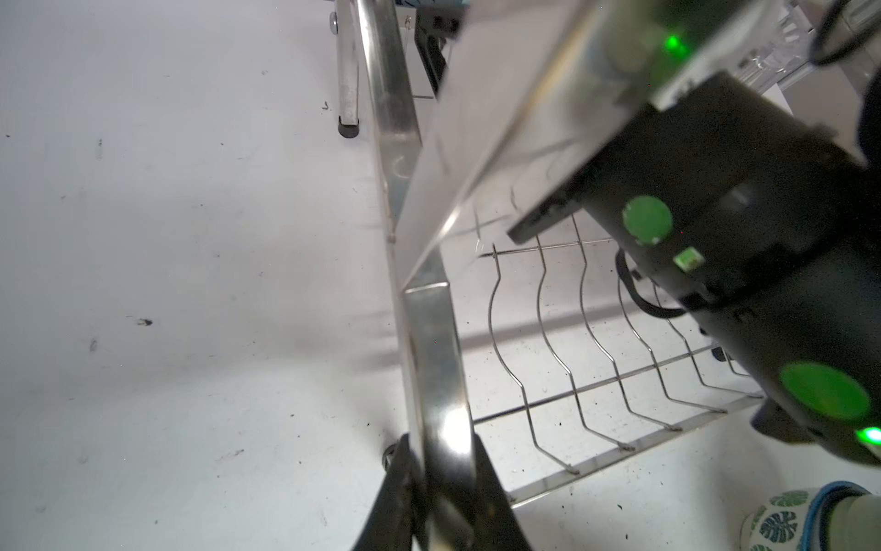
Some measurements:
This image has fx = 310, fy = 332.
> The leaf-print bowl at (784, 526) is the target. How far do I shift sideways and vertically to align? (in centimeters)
right by 23.3 cm, then down by 14.9 cm
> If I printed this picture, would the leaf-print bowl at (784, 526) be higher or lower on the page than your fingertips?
lower
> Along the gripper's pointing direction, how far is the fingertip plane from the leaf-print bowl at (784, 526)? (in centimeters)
4.9 cm
